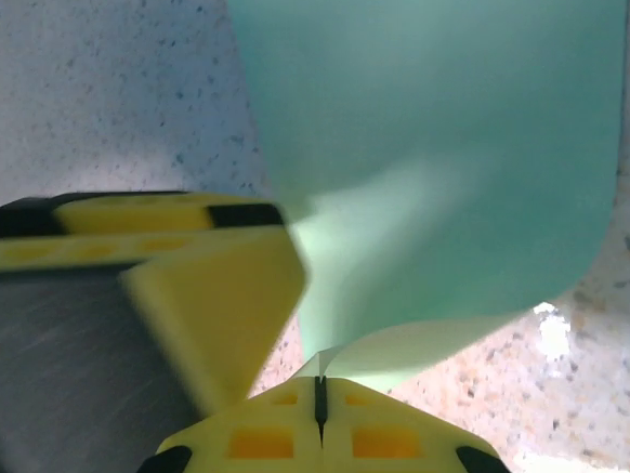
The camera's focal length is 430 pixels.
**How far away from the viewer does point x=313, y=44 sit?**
4.5 inches

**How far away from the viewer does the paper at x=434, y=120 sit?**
3.9 inches

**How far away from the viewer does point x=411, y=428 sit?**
2.7 inches

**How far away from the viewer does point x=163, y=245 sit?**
3.2 inches

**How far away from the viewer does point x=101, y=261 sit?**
2.9 inches

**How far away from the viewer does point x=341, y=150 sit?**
4.8 inches

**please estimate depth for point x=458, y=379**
4.8 inches

